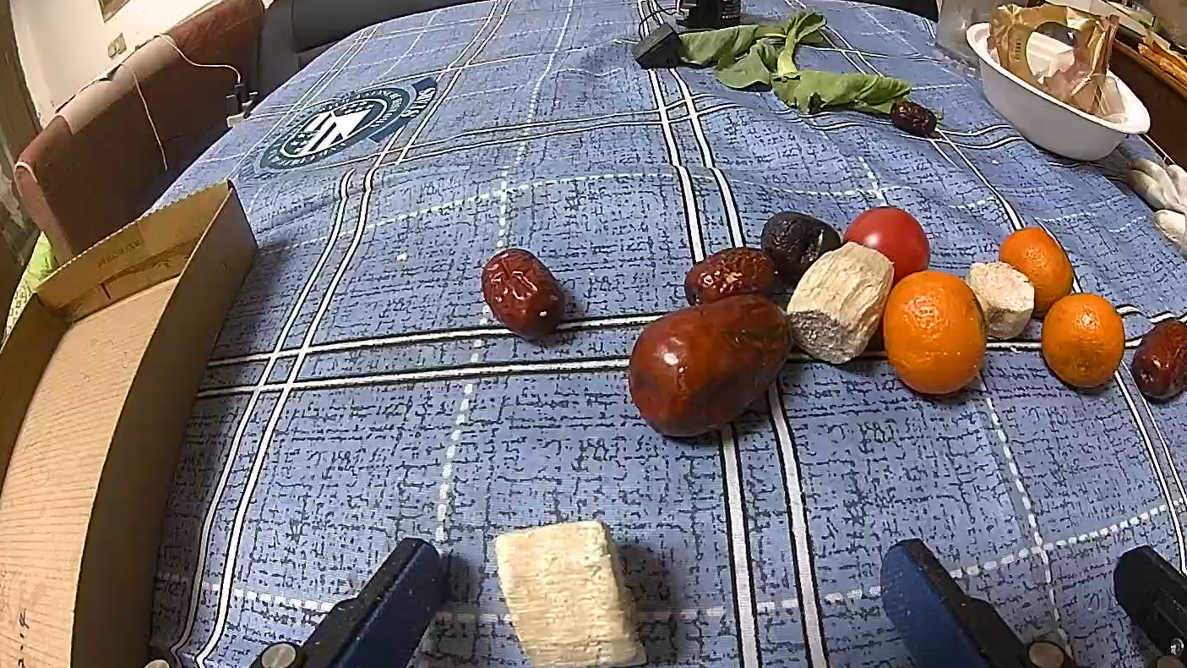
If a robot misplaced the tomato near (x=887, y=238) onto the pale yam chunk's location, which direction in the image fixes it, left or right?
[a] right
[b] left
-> a
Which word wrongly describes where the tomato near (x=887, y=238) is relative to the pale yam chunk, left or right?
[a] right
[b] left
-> b
